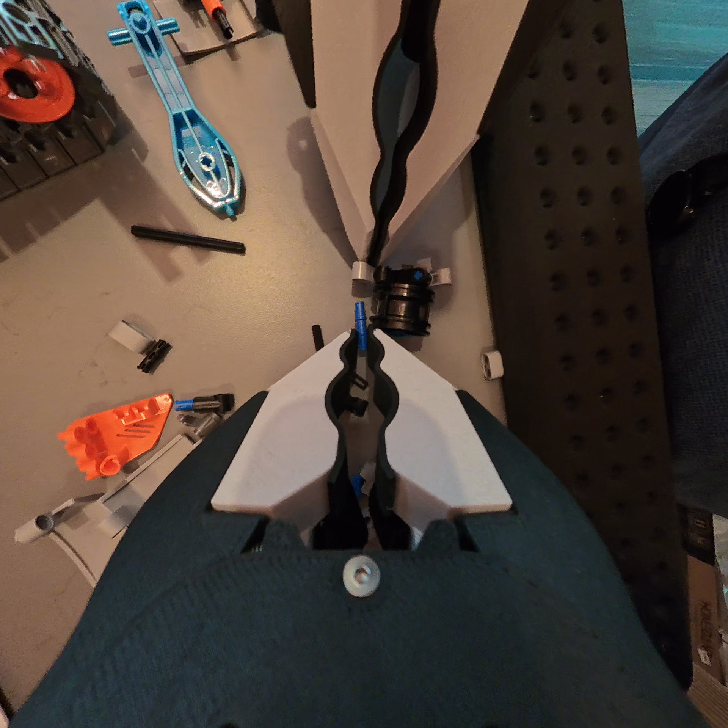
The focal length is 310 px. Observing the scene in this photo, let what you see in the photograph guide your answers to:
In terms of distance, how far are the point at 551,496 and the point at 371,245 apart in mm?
113

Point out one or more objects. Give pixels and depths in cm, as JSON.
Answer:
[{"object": "orange panel", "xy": [114, 433], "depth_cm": 13.7}, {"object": "orange wheel", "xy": [35, 90], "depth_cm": 11.1}, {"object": "small blue pin", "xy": [360, 321], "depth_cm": 14.8}, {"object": "black ribbed wheel hub", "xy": [404, 303], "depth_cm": 13.8}, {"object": "black axle", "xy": [189, 240], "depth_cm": 14.0}, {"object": "black perforated plate", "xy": [571, 275], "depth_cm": 16.2}]

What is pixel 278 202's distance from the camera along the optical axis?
0.152m

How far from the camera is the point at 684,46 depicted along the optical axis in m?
1.535

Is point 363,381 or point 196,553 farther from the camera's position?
point 363,381

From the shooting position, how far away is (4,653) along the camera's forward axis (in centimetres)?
13.1

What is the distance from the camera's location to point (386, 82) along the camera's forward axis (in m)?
0.161

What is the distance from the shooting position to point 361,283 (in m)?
0.160

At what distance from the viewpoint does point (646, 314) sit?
0.570 feet

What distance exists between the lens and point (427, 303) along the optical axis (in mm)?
142

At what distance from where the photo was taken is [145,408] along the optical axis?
0.443 feet

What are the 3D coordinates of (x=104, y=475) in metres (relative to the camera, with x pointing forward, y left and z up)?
(0.128, 0.109, -0.047)

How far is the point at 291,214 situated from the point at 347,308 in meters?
0.054

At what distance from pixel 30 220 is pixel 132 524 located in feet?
0.498

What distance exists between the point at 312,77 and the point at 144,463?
0.533 feet

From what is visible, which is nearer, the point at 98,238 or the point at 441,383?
the point at 441,383

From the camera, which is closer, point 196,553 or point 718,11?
point 196,553

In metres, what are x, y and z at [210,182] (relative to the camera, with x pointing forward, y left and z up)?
(0.142, 0.071, 0.084)
